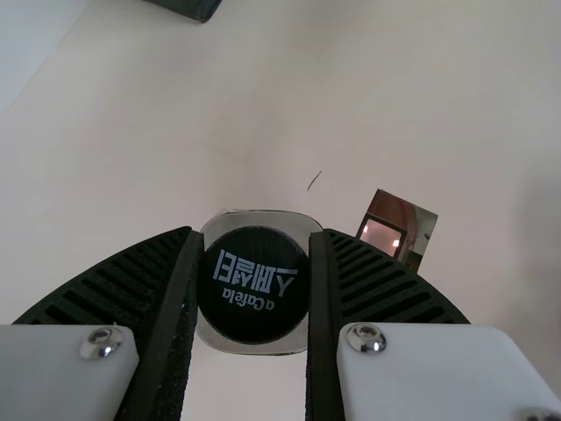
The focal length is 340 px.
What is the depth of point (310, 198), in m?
0.314
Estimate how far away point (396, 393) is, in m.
0.057
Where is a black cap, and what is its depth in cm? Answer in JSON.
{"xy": [254, 276], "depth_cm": 11.1}
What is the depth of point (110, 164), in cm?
32.7
